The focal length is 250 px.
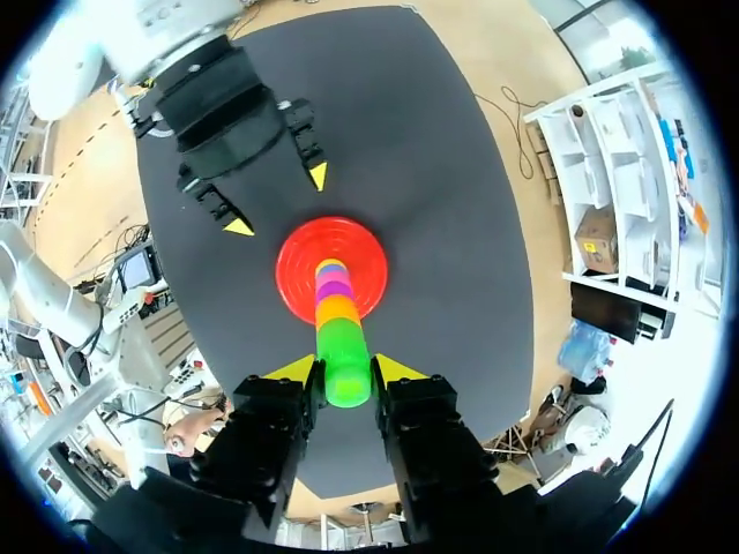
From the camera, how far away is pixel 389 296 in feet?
1.29

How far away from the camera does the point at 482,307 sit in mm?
408

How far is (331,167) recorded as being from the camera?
1.159 feet

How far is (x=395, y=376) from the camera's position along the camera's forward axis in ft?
0.30

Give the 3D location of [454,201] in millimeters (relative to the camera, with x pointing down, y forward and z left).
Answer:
(-114, 374, -166)

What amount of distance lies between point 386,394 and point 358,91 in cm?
42.6

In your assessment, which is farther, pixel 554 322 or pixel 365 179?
pixel 554 322

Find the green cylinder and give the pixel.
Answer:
(343, 345)

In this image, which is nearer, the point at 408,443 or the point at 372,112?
the point at 408,443

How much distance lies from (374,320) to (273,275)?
18.0 cm

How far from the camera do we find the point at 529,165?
41.88 inches

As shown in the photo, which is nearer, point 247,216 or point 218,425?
point 247,216

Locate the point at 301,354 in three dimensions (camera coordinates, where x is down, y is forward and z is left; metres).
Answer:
(0.148, 0.400, 0.092)

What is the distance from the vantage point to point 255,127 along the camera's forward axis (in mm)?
107

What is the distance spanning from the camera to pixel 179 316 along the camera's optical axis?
2.054 ft

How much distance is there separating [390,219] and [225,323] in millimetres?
332

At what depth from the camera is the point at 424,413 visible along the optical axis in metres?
0.07

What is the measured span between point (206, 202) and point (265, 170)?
0.18m
